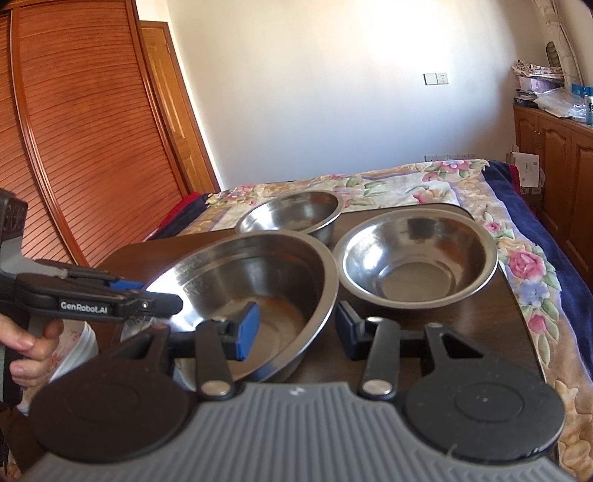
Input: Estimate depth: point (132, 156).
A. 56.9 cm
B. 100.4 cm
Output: B.
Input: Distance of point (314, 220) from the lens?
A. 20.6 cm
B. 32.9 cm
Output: B.
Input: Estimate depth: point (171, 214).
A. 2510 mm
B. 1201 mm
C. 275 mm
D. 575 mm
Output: B.
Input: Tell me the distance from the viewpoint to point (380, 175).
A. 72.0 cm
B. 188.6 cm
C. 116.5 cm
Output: C.
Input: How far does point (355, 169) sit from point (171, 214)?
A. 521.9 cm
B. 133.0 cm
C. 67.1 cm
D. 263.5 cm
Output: B.
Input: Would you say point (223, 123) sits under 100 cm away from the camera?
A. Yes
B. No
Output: B.
